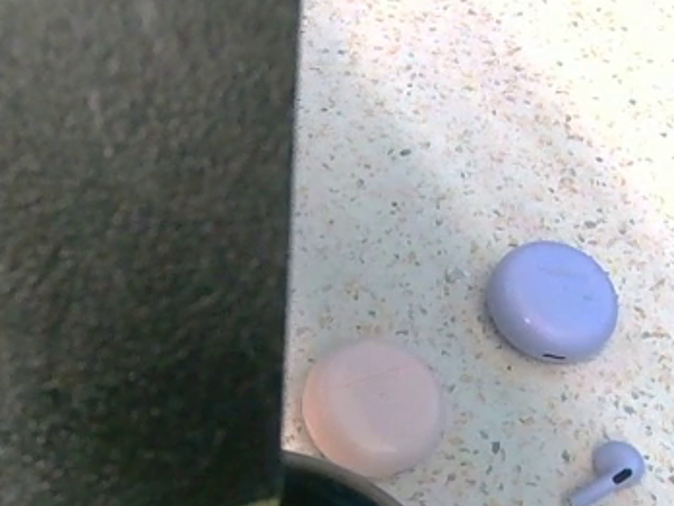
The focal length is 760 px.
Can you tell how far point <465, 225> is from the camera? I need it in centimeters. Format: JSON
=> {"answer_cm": 33.2}
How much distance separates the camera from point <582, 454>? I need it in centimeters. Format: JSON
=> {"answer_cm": 28.4}
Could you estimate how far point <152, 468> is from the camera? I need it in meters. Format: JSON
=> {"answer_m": 0.046}
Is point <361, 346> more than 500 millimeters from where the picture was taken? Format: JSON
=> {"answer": false}
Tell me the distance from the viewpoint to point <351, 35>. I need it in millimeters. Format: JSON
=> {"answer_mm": 382}
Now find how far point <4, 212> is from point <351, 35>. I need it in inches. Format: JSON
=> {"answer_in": 14.1}
